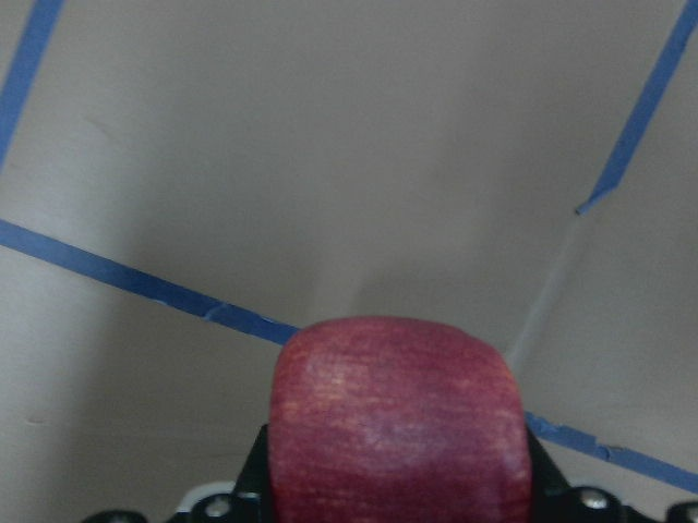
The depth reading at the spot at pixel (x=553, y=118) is 8.6 in.
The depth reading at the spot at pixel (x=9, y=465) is 8.6 in.
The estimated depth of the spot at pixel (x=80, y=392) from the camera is 8.5 in.
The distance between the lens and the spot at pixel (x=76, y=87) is 7.8 in.
